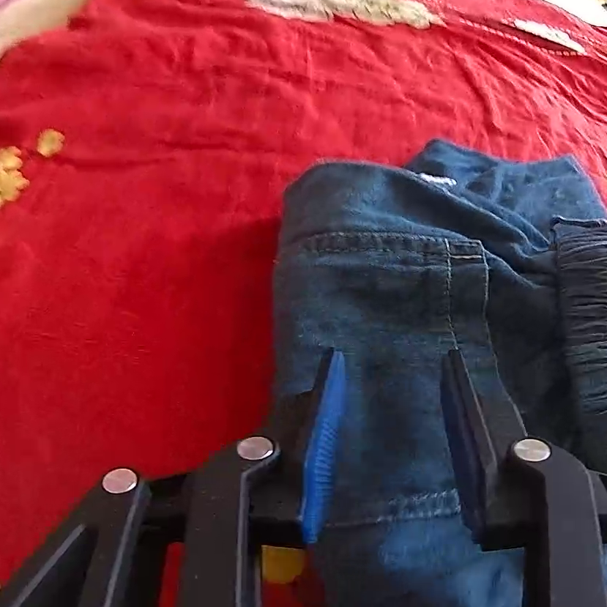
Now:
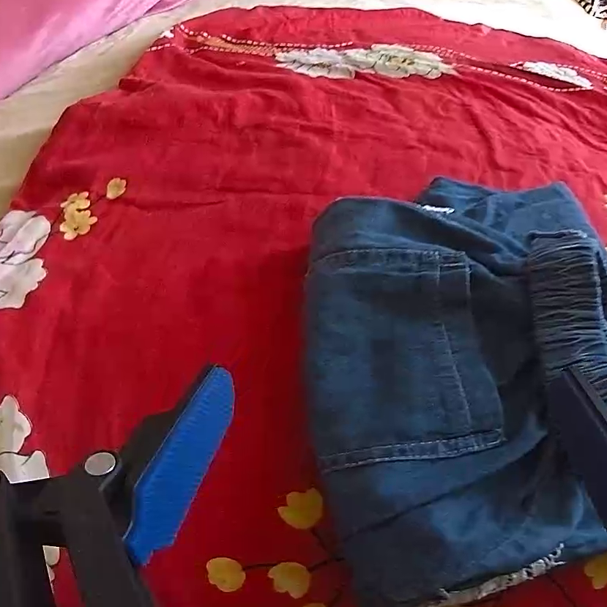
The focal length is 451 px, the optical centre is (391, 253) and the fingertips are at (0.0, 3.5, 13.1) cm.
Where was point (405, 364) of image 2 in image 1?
[407, 389]
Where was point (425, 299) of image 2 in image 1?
[431, 303]
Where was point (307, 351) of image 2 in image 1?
[276, 370]
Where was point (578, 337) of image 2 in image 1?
out of view
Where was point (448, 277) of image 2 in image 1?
[461, 273]
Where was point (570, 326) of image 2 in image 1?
out of view
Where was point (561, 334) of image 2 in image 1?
[598, 353]
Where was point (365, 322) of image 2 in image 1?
[355, 332]
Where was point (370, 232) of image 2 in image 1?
[361, 209]
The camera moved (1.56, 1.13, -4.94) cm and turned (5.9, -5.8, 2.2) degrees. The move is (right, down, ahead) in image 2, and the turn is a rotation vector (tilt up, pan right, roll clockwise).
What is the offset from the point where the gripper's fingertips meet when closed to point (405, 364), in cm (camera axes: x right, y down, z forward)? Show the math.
Same point in image 1: (407, 389)
Lens distortion: small
Without the rotation = (407, 389) rotated by (-5.9, 5.8, -2.2) degrees = (461, 441)
Parallax in y = 441 − 364 = 77 px
Pixels from centre = 441 − 253 = 188 px
Depth = (focal length × move down − pixels from centre × move ahead) / parallax = (451 × 1.13 − 188 × (-4.94)) / 77 = (509.63 − (-928.72)) / 77 = 1438.35 / 77 = 18.7 cm
Right of the camera = (x − centre x) × depth / focal length = (405 − 391) × 18.7 / 451 = 0.6 cm
Down from the camera = (y − centre y) × depth / focal length = (364 − 253) × 18.7 / 451 = 4.6 cm
From the fingertips = (right, down, depth) − fingertips = (0.6, 4.6, 18.7) − (0.0, 3.5, 13.1) = (0.6, 1.1, 5.6) cm
Is that point where the fingertips would close? no
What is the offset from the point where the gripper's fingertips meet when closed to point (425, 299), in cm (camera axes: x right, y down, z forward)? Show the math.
Same point in image 1: (431, 303)
Lens distortion: small
Without the rotation = (431, 303) rotated by (-5.9, 5.8, -2.2) degrees = (482, 349)
Parallax in x = 482 − 425 = 57 px
Pixels from centre = 482 − 391 = 91 px
Depth = (focal length × move right − pixels from centre × move ahead) / parallax = (451 × 1.56 − 91 × (-4.94)) / 57 = (703.56 − (-449.54)) / 57 = 1153.1 / 57 = 20.2 cm
Right of the camera = (x − centre x) × depth / focal length = (425 − 391) × 20.2 / 451 = 1.5 cm
Down from the camera = (y − centre y) × depth / focal length = (299 − 253) × 20.2 / 451 = 2.1 cm
From the fingertips = (right, down, depth) − fingertips = (1.5, 2.1, 20.2) − (0.0, 3.5, 13.1) = (1.5, -1.4, 7.1) cm
Is that point where the fingertips would close? no
